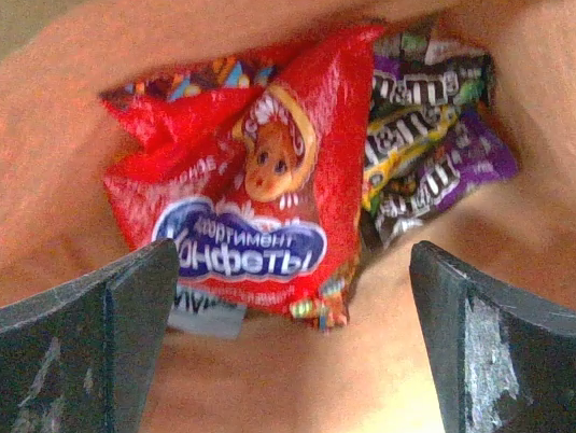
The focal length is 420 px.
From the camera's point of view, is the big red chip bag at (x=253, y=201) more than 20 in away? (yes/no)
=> No.
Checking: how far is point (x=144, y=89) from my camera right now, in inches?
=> 9
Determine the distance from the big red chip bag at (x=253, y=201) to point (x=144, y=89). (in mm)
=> 83
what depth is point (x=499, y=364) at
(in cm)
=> 8
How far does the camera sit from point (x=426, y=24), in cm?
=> 27
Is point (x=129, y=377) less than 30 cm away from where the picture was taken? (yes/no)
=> Yes.
